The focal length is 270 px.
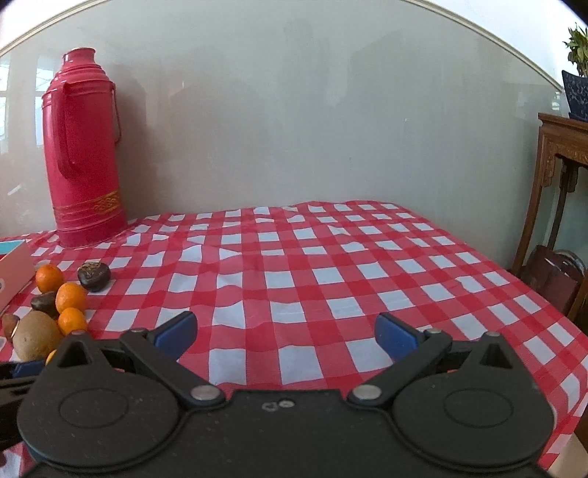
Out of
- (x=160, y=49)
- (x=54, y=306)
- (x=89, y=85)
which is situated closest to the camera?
(x=54, y=306)

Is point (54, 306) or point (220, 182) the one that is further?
point (220, 182)

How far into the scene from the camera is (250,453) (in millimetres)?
39

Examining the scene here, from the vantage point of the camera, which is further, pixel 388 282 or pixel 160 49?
pixel 160 49

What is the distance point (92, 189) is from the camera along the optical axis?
37.6cm

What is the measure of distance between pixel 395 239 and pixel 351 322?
22.0 centimetres

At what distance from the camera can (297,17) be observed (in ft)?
1.390

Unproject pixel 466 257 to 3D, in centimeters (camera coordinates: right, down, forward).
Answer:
(26.8, 1.1, 34.7)

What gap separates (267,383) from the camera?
0.581 ft

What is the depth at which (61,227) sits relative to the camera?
1.212 ft

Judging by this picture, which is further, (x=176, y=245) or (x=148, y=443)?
(x=176, y=245)

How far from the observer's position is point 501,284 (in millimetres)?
273

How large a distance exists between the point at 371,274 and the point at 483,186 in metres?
0.634

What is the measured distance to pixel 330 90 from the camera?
50.3 cm

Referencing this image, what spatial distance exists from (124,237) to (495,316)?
0.539 metres

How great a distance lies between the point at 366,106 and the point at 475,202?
449 millimetres

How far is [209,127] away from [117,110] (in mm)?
213

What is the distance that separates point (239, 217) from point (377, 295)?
309 millimetres

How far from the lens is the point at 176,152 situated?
504mm

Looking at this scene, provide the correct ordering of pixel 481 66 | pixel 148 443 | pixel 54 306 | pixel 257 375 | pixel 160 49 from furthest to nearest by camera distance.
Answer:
pixel 481 66, pixel 160 49, pixel 54 306, pixel 257 375, pixel 148 443

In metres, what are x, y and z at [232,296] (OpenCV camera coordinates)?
(-0.056, 0.048, 0.274)

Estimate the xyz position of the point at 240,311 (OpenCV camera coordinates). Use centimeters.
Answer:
(-4.4, 5.9, 25.3)

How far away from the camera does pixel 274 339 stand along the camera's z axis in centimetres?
21.8
